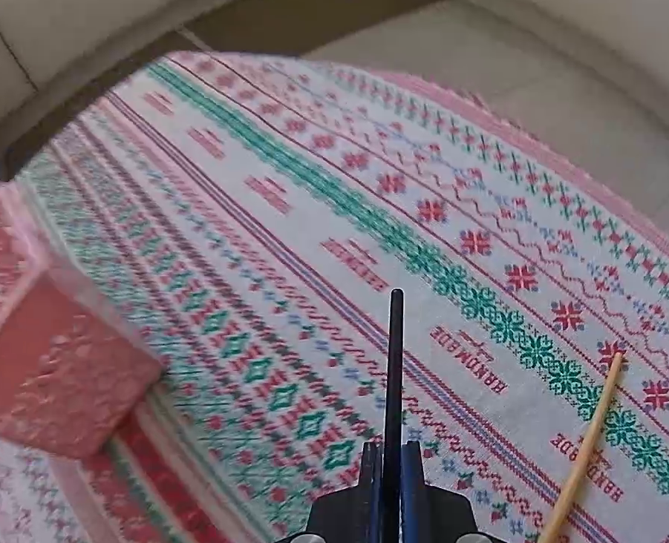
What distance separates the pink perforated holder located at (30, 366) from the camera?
Roughly 14.6 centimeters.
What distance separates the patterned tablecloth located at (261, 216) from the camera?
Roughly 25.2 centimeters.
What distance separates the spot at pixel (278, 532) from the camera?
Roughly 16.7 centimeters.
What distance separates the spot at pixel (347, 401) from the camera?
Roughly 19.1 centimeters.
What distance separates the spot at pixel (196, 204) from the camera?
Roughly 26.5 centimeters.
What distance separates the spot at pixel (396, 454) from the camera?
Roughly 10.4 centimeters.
